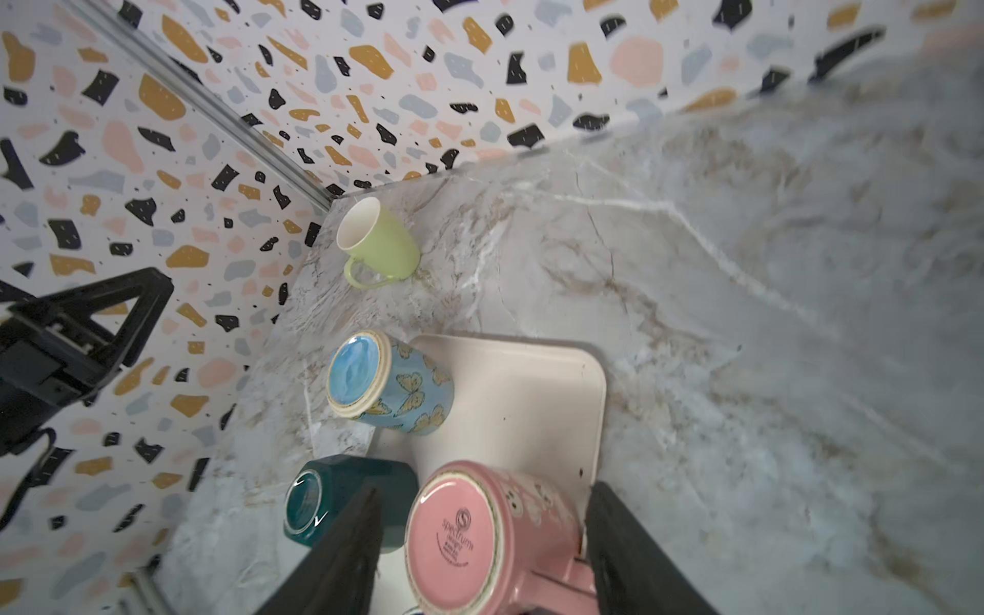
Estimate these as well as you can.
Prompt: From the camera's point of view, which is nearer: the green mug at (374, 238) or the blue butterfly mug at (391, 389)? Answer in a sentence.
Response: Comparing how far the green mug at (374, 238) and the blue butterfly mug at (391, 389) are from the camera, the nearer is the blue butterfly mug.

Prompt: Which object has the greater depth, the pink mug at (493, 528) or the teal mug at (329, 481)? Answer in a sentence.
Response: Comparing the teal mug at (329, 481) and the pink mug at (493, 528), the more distant object is the teal mug.

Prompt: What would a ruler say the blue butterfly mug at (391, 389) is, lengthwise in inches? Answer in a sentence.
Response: Lengthwise, the blue butterfly mug at (391, 389) comes in at around 5 in.

